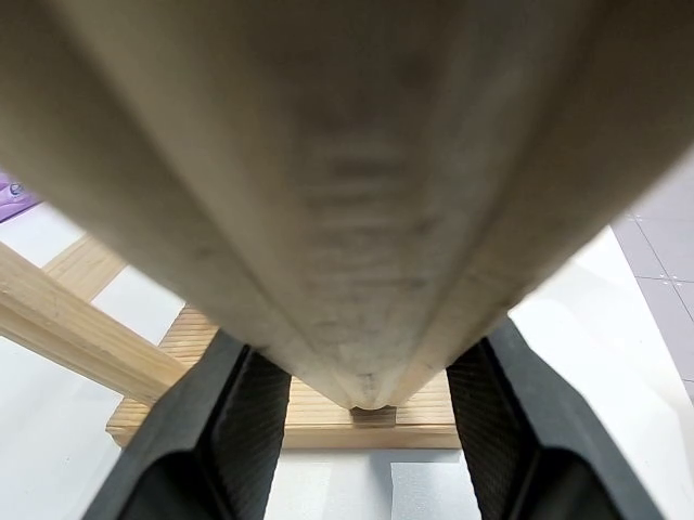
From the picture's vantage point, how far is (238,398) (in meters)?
0.061

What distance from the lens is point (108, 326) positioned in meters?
0.162

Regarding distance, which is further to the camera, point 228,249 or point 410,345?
point 410,345

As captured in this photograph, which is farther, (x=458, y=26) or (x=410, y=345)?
(x=410, y=345)

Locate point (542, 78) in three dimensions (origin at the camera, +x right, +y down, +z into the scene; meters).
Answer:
(0.018, -0.019, 0.031)

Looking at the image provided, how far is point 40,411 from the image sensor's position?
0.261 metres

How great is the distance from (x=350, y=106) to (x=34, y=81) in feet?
0.102

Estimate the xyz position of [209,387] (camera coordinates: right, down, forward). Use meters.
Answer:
(-0.027, 0.019, 0.060)

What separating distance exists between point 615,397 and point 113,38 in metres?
0.293

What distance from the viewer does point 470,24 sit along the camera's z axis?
2.9cm

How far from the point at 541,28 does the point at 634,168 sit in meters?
0.019

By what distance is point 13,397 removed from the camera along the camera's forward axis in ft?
0.900

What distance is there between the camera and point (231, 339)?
69mm

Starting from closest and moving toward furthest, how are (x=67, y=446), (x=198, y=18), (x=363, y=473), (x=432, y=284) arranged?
(x=198, y=18) < (x=432, y=284) < (x=363, y=473) < (x=67, y=446)

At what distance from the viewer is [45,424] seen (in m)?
0.252

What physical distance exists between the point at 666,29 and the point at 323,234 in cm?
4.0

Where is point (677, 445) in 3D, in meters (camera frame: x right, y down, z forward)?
(0.193, 0.100, 0.194)

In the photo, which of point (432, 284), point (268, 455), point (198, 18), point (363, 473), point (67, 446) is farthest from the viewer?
point (67, 446)

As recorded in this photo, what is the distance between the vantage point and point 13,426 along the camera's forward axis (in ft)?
0.828

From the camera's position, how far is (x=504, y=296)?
52 mm

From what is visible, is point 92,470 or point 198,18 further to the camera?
point 92,470

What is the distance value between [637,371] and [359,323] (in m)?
0.272
